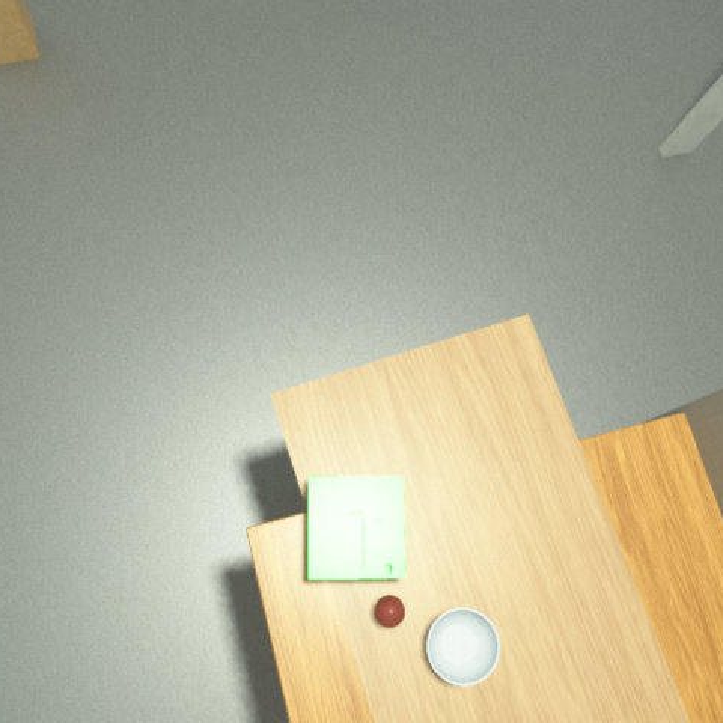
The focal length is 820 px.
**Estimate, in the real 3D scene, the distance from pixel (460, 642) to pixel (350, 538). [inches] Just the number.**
8.4

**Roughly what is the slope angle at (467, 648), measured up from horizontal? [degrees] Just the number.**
1

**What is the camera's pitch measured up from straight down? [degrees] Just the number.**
15

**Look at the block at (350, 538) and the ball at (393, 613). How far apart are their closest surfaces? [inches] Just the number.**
0.9

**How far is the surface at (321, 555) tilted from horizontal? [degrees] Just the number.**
0

